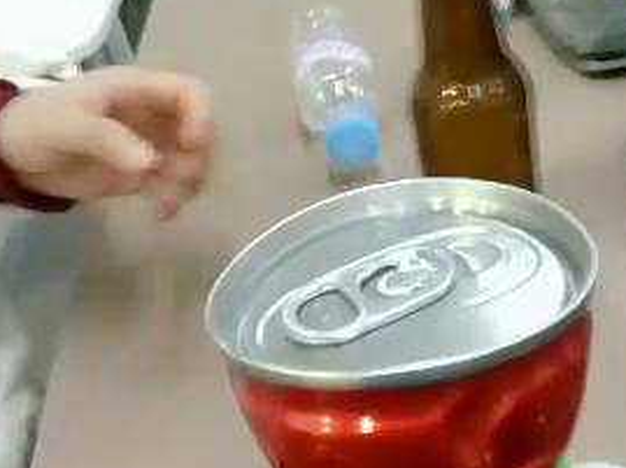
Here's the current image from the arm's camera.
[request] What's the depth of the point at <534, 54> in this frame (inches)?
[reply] roughly 22.5 in
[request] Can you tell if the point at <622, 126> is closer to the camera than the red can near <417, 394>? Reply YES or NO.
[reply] NO
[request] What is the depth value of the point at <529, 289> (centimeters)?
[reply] roughly 10.5 cm
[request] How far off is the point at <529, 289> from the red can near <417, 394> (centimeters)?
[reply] roughly 2.2 cm
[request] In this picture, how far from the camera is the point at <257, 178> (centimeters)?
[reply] roughly 53.1 cm
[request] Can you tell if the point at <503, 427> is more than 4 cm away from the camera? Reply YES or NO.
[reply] YES
